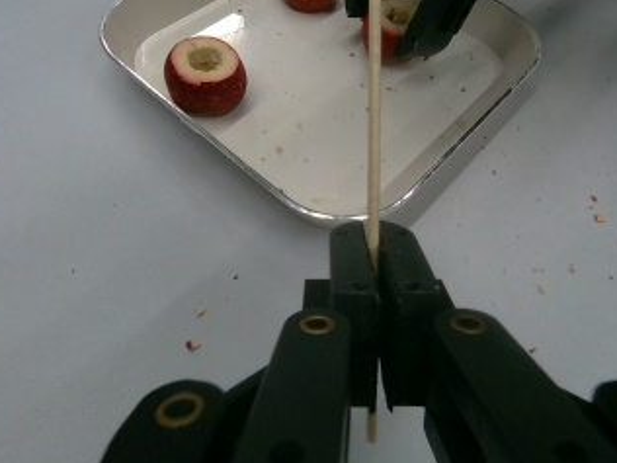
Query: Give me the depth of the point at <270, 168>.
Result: approximately 0.16 meters
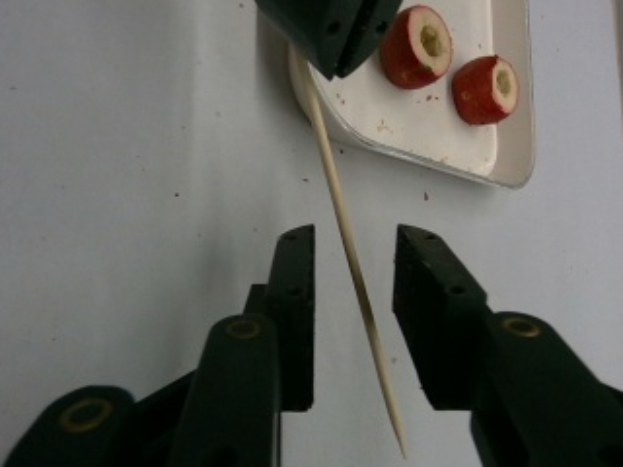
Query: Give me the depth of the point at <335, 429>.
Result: approximately 0.14 meters
